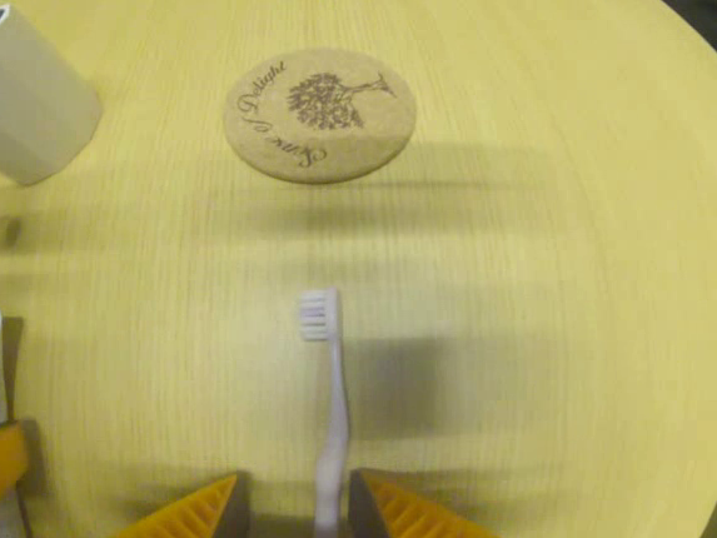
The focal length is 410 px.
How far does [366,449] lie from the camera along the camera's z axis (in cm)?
13.2

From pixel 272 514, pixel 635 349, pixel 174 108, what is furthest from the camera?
pixel 174 108

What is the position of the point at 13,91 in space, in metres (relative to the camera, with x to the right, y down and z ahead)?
(-0.134, -0.089, 0.101)

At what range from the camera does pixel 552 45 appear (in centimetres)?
19.6

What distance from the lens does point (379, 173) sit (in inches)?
6.42

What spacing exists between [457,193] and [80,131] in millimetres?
181

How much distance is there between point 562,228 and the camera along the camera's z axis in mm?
160

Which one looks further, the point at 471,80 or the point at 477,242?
the point at 471,80

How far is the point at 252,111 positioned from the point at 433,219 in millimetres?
96

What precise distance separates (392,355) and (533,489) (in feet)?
0.295

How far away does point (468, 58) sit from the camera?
0.187 metres

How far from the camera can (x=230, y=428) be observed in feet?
0.431

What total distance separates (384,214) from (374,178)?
0.062 feet

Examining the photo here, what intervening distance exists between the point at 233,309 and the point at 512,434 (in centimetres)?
12.1

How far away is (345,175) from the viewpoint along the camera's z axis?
0.159 metres

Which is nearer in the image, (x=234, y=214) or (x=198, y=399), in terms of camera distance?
(x=198, y=399)

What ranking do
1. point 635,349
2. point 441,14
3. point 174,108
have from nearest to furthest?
1. point 635,349
2. point 174,108
3. point 441,14

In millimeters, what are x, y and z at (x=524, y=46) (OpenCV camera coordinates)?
(107, -153, 193)

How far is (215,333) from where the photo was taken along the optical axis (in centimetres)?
14.1

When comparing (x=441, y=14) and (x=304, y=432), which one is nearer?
(x=304, y=432)

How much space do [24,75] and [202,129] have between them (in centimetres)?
9.1

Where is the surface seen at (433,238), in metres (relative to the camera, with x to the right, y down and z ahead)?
(0.030, -0.014, 0.155)

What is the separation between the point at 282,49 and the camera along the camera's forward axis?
7.23 inches
